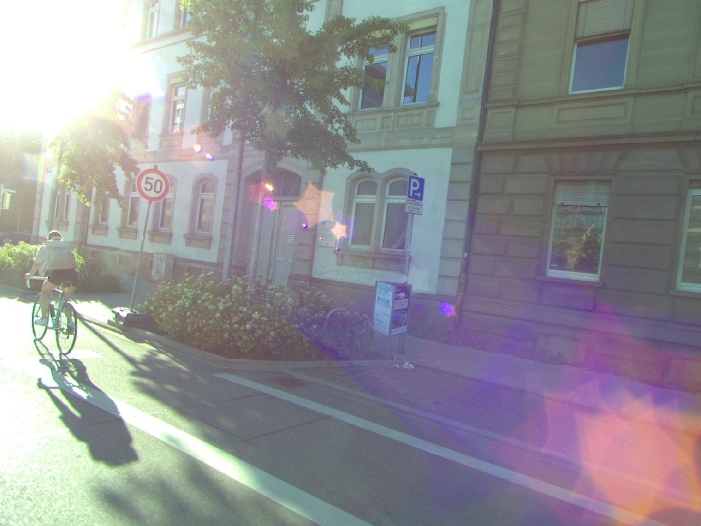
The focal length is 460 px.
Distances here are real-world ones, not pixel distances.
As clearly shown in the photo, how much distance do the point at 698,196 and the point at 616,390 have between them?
3.78 meters

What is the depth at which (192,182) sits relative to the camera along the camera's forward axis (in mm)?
16772

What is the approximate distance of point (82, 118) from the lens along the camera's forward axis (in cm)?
1336

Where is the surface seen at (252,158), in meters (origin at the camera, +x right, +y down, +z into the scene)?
(-3.16, -3.22, 14.94)

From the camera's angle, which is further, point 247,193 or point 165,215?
point 165,215

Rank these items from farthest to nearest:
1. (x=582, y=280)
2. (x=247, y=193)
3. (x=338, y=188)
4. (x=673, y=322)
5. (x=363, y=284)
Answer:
(x=247, y=193), (x=338, y=188), (x=363, y=284), (x=582, y=280), (x=673, y=322)

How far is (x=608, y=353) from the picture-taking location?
27.2ft

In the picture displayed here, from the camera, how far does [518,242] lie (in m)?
9.47

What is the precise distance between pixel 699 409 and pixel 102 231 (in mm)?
21603

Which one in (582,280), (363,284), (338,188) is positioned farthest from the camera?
(338,188)

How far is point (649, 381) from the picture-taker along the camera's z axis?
301 inches

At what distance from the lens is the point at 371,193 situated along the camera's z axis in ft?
40.2

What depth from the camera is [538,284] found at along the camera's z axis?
921cm

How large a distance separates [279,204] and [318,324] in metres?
7.89

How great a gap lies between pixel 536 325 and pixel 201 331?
6446 mm

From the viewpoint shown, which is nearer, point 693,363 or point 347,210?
point 693,363

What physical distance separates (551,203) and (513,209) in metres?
0.77

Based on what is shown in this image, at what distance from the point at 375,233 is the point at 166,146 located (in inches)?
409

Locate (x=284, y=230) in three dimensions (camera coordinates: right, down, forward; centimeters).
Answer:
(-205, -97, 1447)

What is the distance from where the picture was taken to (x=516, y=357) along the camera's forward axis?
9037 mm

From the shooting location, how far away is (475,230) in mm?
10121

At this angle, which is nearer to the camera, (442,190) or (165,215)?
(442,190)

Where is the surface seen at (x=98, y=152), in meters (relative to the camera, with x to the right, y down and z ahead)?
(-7.27, -3.07, 13.61)
